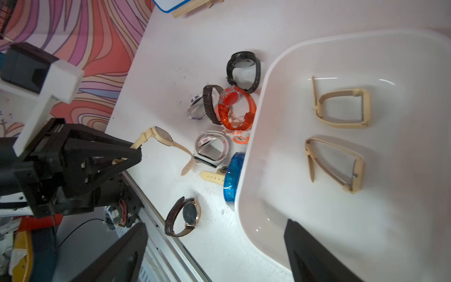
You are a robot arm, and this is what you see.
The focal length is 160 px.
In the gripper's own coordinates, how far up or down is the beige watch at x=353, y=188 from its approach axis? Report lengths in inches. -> down: 1.5
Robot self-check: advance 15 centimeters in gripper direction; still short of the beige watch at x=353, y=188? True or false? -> false
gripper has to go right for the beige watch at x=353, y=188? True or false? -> true
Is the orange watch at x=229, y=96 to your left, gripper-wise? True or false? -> false
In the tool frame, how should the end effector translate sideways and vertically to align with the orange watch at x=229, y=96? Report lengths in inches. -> right: 0.7; up: 1.1
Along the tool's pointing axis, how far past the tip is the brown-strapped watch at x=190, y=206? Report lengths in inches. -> 6.3
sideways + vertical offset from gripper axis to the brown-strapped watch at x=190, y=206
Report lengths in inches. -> left: 2.2; down: 6.1
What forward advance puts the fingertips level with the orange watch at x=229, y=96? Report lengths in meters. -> 0.220
